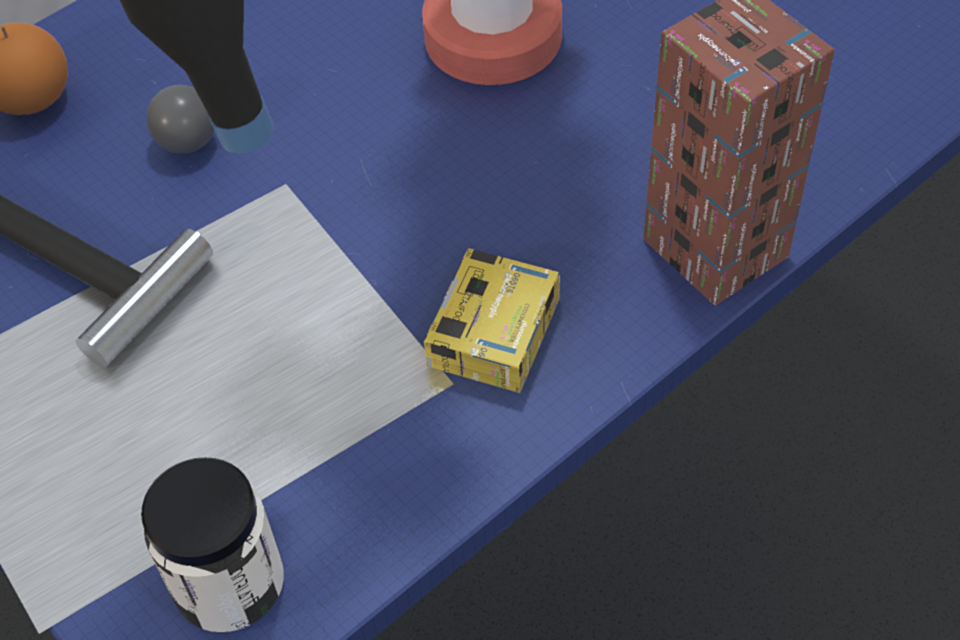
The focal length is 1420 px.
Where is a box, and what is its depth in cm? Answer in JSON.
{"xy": [732, 141], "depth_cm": 83.6}
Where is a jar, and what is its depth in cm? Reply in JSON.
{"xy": [212, 544], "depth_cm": 75.7}
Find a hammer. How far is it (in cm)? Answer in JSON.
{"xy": [108, 276], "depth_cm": 96.4}
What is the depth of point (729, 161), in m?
0.85
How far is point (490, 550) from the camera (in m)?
1.57
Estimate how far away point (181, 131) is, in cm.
102.5
